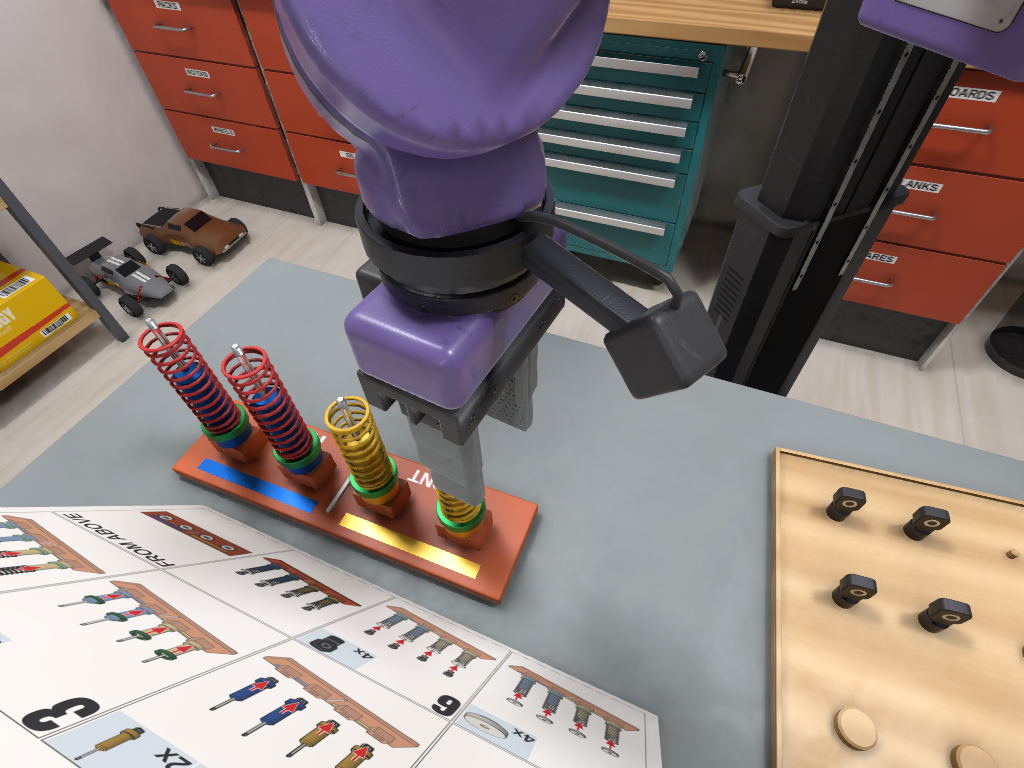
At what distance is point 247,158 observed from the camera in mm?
2115

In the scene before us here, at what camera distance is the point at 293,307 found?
67.1 cm

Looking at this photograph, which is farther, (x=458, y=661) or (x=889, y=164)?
(x=889, y=164)

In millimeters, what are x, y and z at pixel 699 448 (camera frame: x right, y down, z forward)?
(182, 63, 515)

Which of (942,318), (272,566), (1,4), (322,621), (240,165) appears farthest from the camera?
(240,165)

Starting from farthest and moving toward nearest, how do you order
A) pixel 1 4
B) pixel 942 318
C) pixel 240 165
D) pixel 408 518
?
pixel 240 165 > pixel 1 4 > pixel 942 318 > pixel 408 518

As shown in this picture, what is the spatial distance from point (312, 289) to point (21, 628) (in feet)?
1.719

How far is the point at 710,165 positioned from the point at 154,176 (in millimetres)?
2244

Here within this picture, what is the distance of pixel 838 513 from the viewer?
0.446m

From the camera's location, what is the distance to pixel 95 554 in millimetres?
314

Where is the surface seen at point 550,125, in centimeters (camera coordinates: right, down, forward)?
(11.5, -77.1, 158.3)

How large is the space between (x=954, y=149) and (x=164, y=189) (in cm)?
270.7

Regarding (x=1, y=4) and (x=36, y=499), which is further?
(x=1, y=4)

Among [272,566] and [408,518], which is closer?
[272,566]

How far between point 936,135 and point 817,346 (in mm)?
686

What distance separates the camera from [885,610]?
1.332ft

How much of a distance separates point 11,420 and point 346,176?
1.321 meters

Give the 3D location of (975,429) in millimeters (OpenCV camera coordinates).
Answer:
(1300, 128, 1488)

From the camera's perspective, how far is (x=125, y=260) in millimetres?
1943

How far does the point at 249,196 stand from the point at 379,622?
249.2 cm

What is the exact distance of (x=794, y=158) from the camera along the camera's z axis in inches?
27.03

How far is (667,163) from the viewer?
152.5cm

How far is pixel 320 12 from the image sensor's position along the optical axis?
0.363 feet
